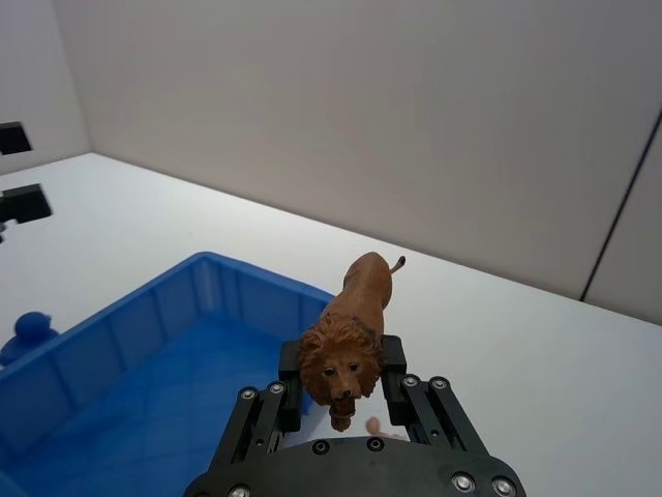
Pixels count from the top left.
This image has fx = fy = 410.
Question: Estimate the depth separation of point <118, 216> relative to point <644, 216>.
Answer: 6.0 in

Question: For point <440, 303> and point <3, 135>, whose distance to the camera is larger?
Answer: point <440, 303>

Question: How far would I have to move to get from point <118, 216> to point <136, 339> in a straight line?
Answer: 12.9 in

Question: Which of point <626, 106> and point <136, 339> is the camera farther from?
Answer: point <626, 106>

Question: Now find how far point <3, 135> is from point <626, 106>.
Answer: 21.9 in

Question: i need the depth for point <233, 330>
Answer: 15.9 in

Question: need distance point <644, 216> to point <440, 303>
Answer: 9.9 in

